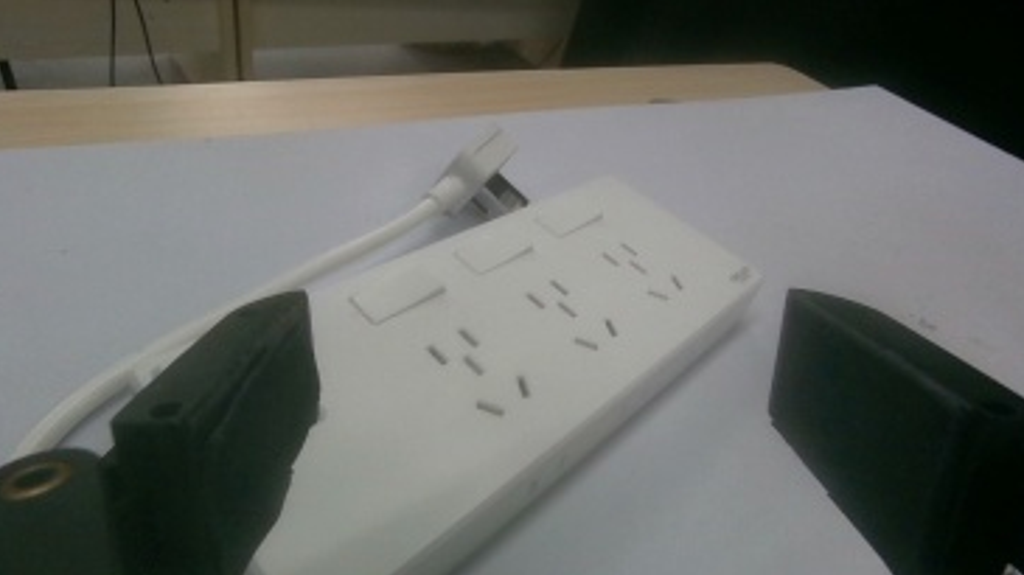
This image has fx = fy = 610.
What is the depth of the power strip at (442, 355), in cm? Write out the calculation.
Real size ≈ 8.8 cm
Endpoints: (371, 271), (551, 483)
Size in the image = √((551 − 371)² + (483 − 271)²) = 278 px
Depth = focal length × real size ÷ size in the image = 610 × 8.8 ÷ 278 = 19.3 cm
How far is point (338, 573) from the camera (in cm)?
12.8
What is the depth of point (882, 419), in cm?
7.6
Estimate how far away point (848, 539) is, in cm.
19.0
